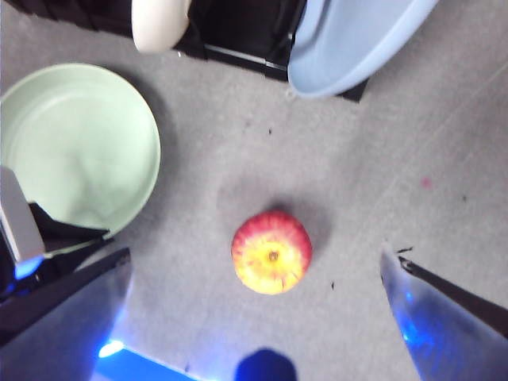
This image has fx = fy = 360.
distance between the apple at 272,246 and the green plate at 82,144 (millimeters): 241
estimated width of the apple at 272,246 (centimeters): 6.6
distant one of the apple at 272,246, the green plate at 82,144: green plate
